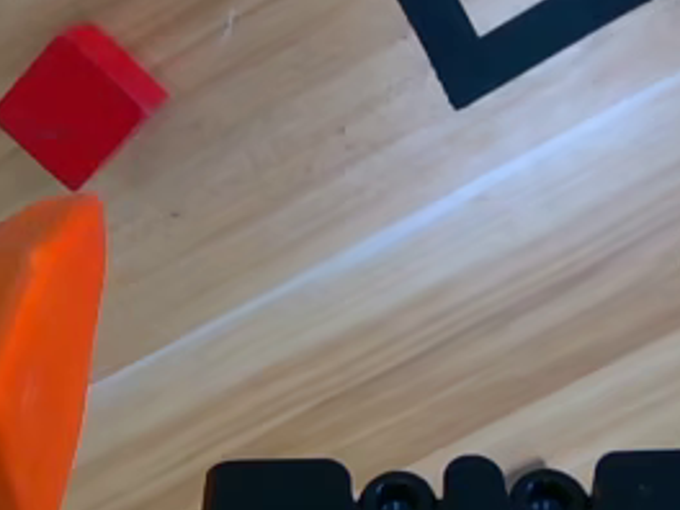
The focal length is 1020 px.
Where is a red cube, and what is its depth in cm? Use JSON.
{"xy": [83, 94], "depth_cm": 34.0}
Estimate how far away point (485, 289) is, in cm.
39.4
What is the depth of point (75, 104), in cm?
34.1
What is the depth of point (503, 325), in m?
0.398
